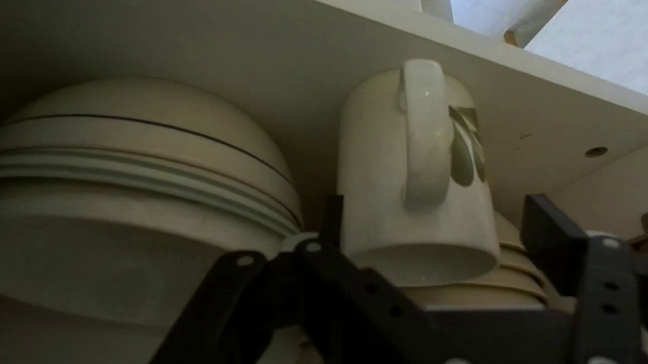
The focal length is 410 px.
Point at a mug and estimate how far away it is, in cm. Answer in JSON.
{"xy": [418, 221], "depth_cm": 17.7}
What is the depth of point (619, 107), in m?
0.253
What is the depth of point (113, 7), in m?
0.182
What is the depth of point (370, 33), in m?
0.198
